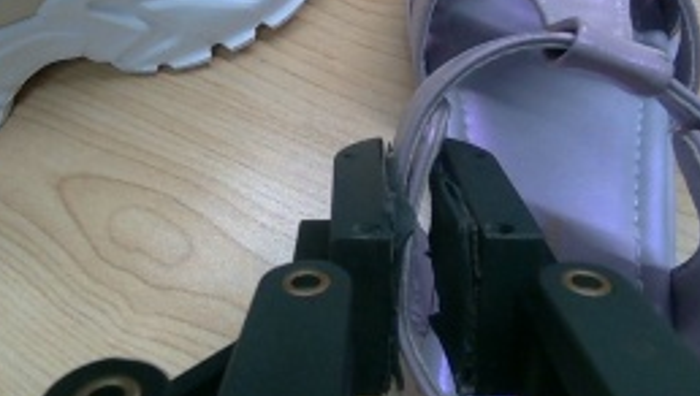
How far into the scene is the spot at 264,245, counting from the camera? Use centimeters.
15.0 centimeters.
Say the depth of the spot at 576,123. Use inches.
5.0 inches.
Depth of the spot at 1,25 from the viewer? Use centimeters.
14.6 centimeters.
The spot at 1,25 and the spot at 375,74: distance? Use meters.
0.098 meters.
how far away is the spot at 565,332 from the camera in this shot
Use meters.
0.063 meters.
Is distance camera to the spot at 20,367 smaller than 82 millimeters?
No.
